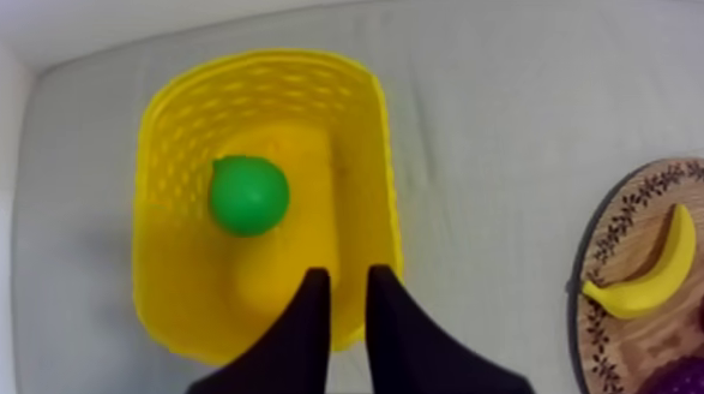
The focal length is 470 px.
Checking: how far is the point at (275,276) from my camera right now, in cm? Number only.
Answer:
39.6
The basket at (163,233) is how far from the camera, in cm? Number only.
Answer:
33.8
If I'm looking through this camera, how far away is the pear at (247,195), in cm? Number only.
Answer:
36.5
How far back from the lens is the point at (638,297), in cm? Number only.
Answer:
35.3
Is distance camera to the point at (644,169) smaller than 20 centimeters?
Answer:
no
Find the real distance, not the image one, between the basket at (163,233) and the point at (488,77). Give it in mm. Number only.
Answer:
350
